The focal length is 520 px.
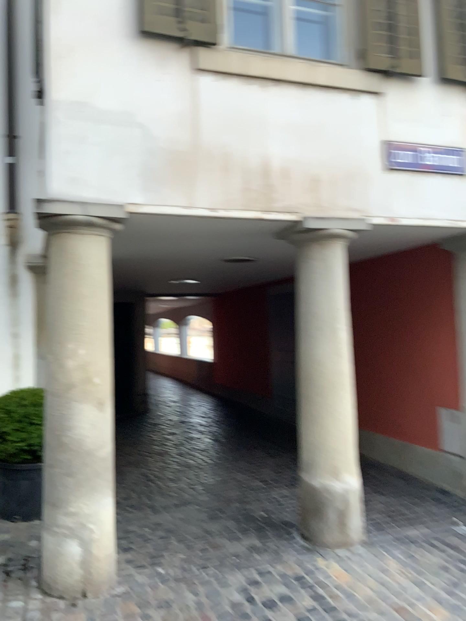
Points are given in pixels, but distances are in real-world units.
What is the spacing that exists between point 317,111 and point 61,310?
2165mm

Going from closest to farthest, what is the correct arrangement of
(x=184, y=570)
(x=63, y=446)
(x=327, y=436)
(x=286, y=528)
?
(x=63, y=446) < (x=184, y=570) < (x=327, y=436) < (x=286, y=528)

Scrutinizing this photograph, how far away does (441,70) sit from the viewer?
12.8ft

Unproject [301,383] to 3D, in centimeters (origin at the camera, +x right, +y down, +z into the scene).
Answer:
(48, 56, 363)

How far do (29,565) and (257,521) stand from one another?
161 cm

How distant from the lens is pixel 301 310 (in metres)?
3.71

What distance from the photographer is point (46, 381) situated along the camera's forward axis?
3.01 meters

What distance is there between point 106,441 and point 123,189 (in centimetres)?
148

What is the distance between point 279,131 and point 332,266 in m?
0.99

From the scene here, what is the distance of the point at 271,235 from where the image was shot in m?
3.82

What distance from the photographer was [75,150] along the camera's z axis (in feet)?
9.87

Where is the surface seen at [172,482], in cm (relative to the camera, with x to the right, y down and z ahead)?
(-55, 164, 473)

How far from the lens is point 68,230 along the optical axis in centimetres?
302

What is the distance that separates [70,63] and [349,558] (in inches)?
138

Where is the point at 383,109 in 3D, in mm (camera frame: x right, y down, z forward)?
(1093, -1404, 3732)

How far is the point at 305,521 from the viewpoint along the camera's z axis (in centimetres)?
356

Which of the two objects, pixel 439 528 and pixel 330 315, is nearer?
pixel 330 315

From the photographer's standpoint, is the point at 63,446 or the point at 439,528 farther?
the point at 439,528

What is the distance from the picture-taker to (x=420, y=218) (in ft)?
12.3

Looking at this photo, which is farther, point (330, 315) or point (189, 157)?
point (330, 315)

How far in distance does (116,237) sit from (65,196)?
105 cm

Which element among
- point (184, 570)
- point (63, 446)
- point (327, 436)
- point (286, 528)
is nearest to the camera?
point (63, 446)

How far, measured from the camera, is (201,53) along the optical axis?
329 cm
